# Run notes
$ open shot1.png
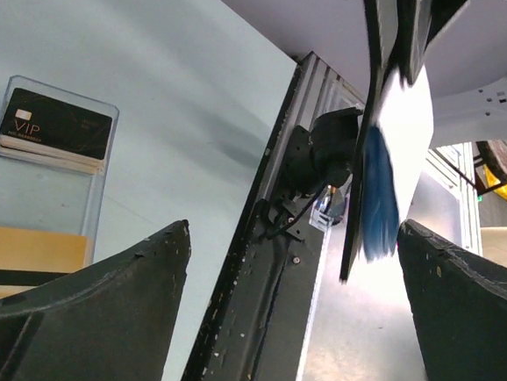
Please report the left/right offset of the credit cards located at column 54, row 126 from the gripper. left 9.0 in
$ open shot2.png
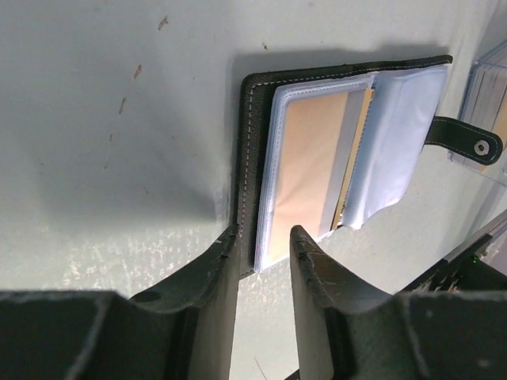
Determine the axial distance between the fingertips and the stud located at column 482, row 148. approx. 3.0 in
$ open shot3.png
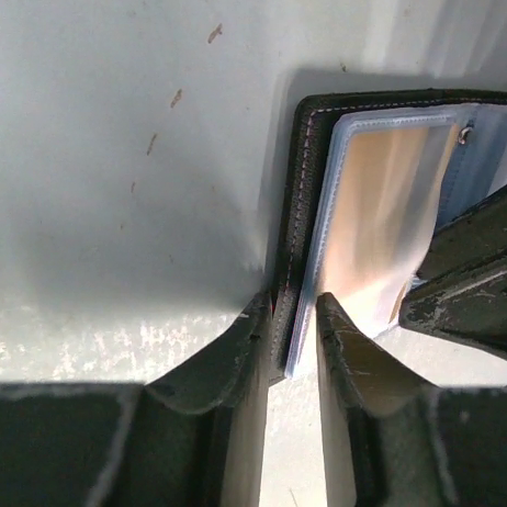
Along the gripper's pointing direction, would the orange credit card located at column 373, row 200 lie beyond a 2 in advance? no
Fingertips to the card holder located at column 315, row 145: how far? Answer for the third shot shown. approx. 2.0 in
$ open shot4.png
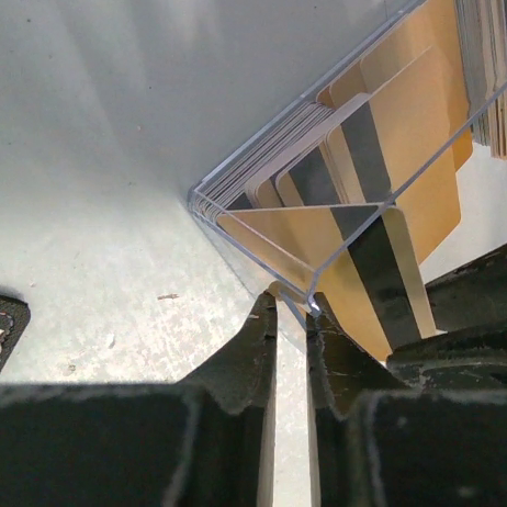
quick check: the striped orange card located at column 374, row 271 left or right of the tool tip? right
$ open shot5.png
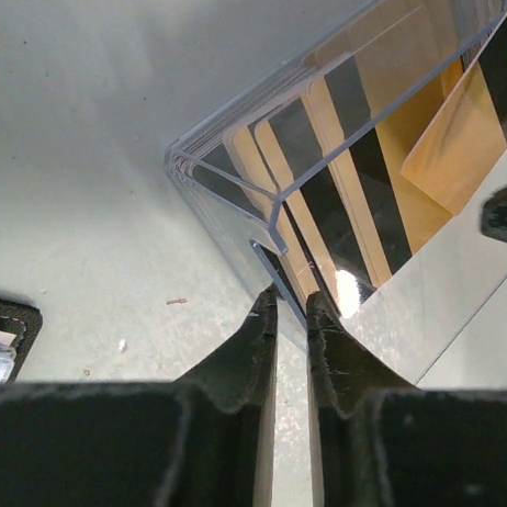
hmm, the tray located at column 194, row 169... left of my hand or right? left
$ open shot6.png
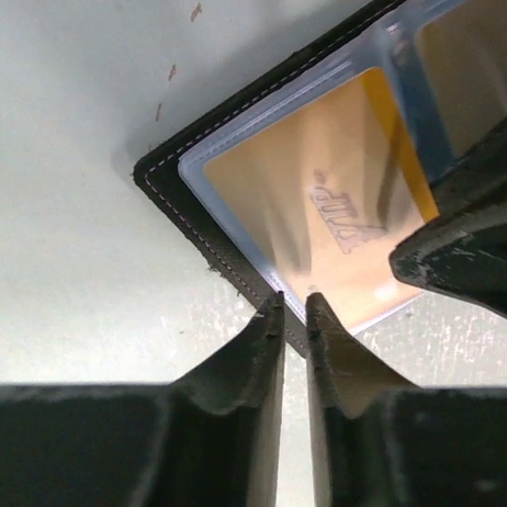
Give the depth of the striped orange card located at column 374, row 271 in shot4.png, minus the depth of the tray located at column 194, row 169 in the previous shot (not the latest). -0.9 in
